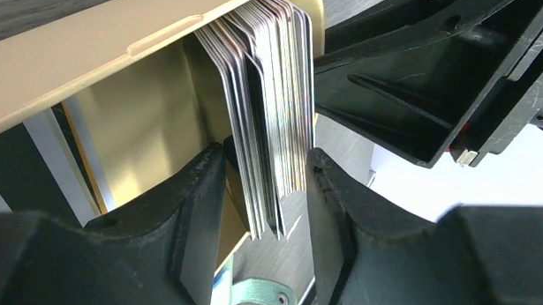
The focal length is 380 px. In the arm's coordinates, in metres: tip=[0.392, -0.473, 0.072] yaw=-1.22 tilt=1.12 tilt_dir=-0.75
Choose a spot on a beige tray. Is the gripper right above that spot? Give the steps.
Beige tray: at (152, 109)
Going straight down, the gripper lands at: (263, 149)
Error right in the picture ≈ -0.019 m
Error up in the picture ≈ 0.016 m
Picture right, in the arm's axes = (cos(yaw), sin(yaw)) = (cos(-1.22), sin(-1.22)) = (0.344, -0.939)
Picture up, in the arm's axes = (-sin(yaw), cos(yaw)) = (0.939, 0.344)
Move = error right * picture right + error up * picture up = -0.019 * (0.344, -0.939) + 0.016 * (0.939, 0.344) = (0.008, 0.023) m
New position = tip + move = (0.392, -0.473) + (0.008, 0.023) = (0.400, -0.450) m
Length of the move = sqrt(0.008^2 + 0.023^2) = 0.024 m
Lined up (within 0.02 m)? 0.024 >= 0.02, so no
